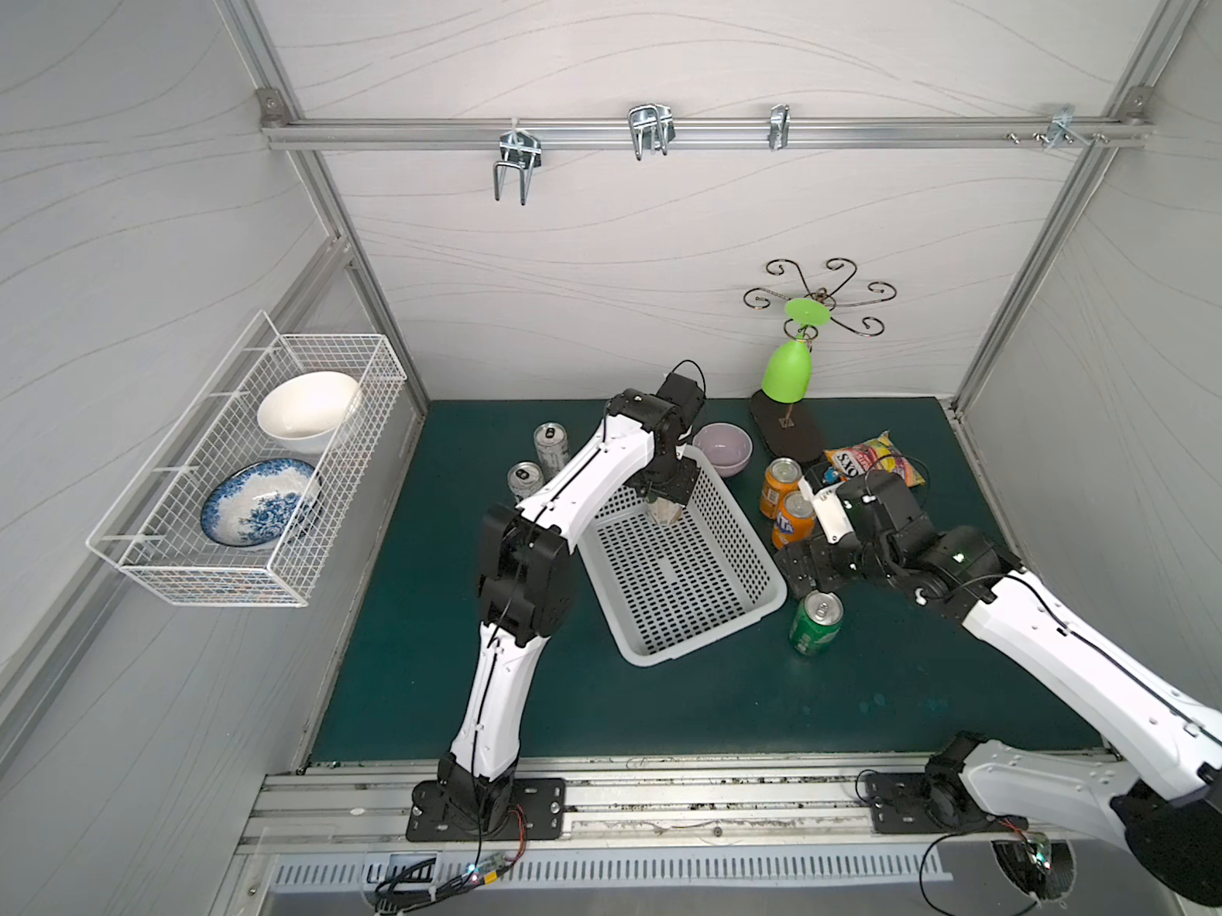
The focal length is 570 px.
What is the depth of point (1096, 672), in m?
0.45
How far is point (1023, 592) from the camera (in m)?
0.48
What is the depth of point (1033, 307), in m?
1.06
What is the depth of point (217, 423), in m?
0.66
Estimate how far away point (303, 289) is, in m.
0.84
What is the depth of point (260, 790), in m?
0.77
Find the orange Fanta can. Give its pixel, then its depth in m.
(782, 475), 0.990 m
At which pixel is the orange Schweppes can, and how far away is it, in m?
(792, 525), 0.938 m
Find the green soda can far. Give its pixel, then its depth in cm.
(817, 621), 81.2 cm
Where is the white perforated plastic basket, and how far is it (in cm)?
(675, 579), 96.7 cm
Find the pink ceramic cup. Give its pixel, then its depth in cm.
(729, 447), 113.0 cm
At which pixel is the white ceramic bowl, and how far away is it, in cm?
(301, 413), 75.8 cm
